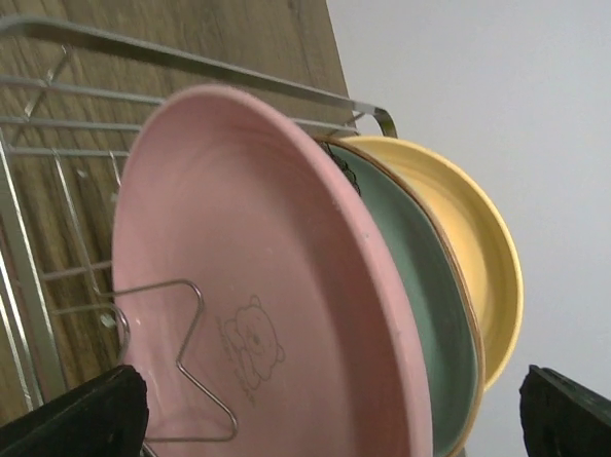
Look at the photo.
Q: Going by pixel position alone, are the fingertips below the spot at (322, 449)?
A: no
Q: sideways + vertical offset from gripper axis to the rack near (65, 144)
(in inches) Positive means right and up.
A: (-6.2, 1.1)
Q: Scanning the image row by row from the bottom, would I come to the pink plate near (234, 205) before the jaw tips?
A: no
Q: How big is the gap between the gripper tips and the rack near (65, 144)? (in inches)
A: 9.0
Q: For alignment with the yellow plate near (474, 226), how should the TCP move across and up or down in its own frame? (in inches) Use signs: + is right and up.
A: (3.4, -0.8)
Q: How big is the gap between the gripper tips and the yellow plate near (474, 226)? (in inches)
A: 7.1
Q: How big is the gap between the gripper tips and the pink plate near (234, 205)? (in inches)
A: 3.6
